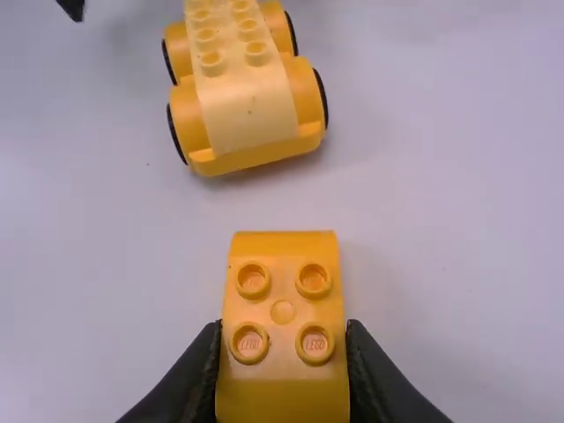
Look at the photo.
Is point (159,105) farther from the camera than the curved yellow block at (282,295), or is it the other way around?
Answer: Point (159,105).
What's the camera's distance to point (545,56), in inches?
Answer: Approximately 6.6 in.
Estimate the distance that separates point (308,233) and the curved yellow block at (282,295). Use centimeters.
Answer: Approximately 2.3 cm.
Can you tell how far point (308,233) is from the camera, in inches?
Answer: Approximately 4.2 in.
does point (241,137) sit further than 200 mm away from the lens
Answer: No.
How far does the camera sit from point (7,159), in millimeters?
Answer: Approximately 170 mm.
